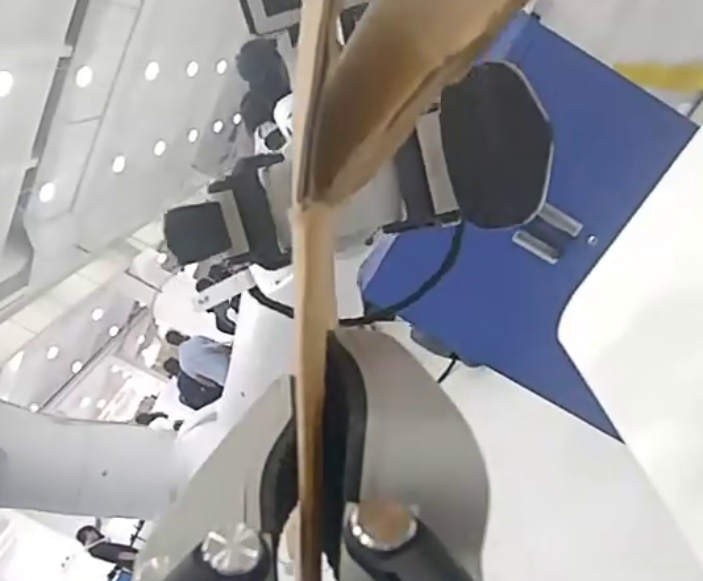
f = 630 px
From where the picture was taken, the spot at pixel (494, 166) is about 24.5 cm away.
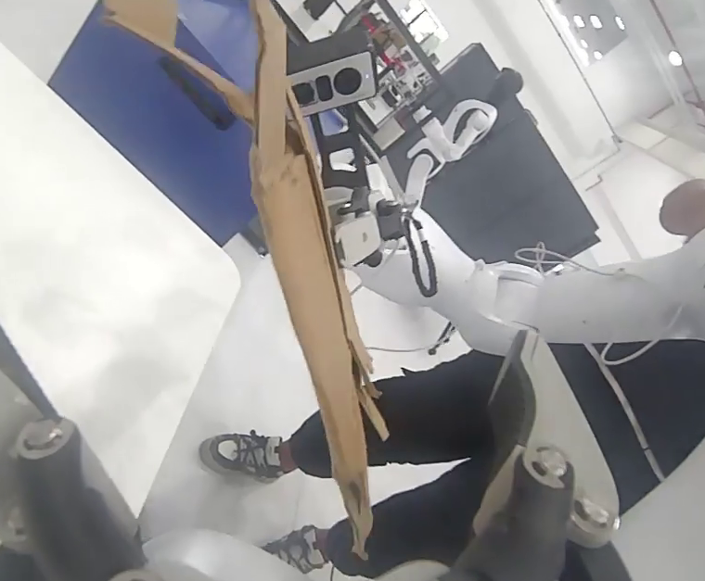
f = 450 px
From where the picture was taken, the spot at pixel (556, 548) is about 7.3 cm away.
